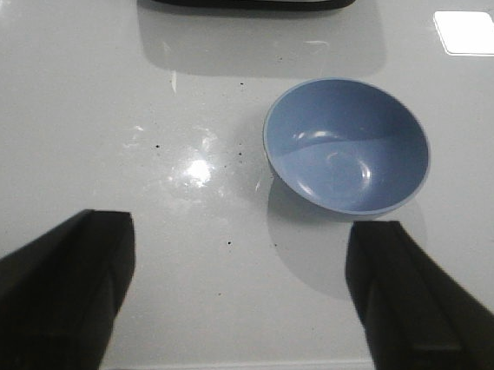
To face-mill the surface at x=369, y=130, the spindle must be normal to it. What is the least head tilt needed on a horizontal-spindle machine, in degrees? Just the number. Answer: 30
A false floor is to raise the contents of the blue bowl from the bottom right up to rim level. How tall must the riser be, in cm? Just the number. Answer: 5.1
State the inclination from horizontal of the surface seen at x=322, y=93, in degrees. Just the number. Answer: 67
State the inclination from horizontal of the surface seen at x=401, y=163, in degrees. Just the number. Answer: 62
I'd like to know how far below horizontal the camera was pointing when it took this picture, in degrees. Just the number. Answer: 61
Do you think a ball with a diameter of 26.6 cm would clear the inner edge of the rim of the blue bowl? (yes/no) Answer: no
